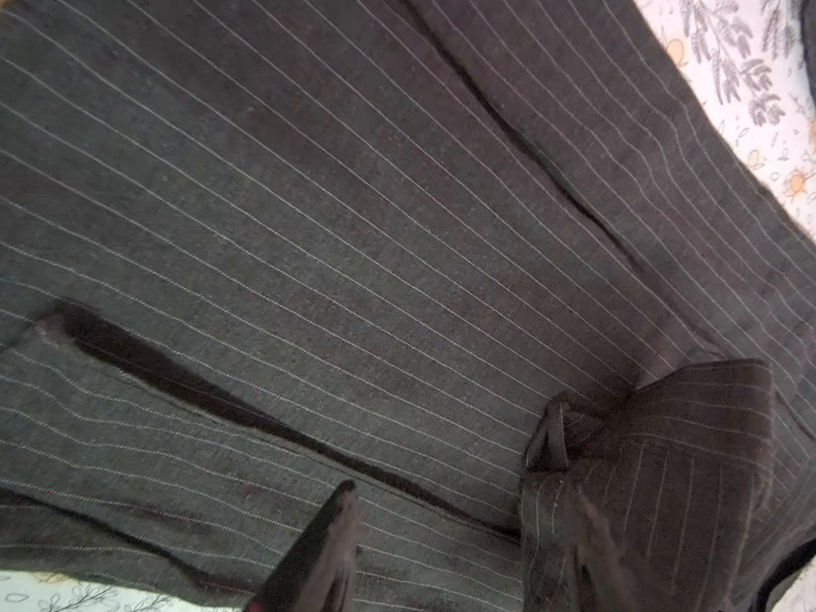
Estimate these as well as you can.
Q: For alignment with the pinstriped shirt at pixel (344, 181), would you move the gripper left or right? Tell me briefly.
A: It's left for the pinstriped shirt at pixel (344, 181).
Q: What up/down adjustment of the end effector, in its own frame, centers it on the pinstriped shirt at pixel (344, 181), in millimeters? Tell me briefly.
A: Move 48 mm up.
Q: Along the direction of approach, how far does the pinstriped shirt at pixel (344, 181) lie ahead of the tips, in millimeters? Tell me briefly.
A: 100 mm in the pointing direction.
